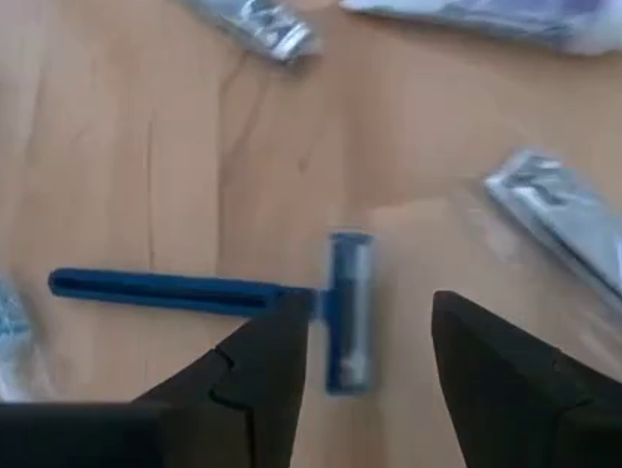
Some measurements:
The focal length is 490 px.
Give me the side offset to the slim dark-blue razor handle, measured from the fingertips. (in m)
left: 0.047 m

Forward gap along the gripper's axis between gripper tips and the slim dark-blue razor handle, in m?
about 0.034 m

